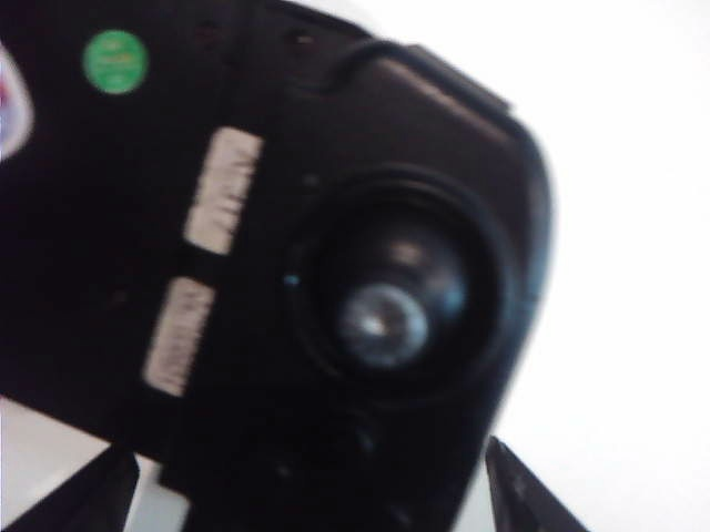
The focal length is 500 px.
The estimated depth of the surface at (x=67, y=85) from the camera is 8 cm.
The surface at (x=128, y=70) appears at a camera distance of 8 cm.
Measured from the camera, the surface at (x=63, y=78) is 8 cm away.
